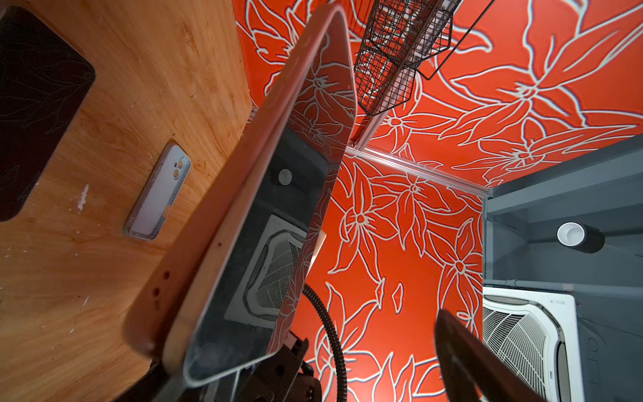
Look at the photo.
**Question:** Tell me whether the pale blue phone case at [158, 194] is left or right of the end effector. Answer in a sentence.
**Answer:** The answer is left.

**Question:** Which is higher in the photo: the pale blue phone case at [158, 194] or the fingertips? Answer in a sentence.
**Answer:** The pale blue phone case at [158, 194] is higher in the photo.

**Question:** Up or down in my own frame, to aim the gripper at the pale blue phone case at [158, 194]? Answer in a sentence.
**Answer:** You'd move down.

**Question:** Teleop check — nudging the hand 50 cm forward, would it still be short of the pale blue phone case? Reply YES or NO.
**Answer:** NO

